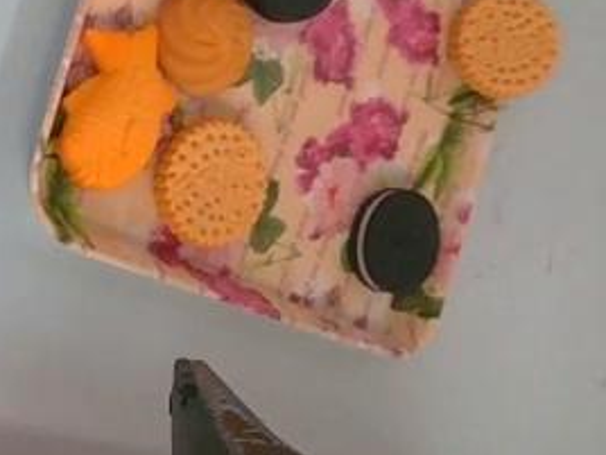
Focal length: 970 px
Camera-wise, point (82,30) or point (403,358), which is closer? point (82,30)
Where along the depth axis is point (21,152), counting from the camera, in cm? 32.6 centimeters
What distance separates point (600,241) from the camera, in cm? 55.9 centimeters
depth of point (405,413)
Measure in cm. 47.1 centimeters
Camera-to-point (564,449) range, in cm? 55.7 centimeters
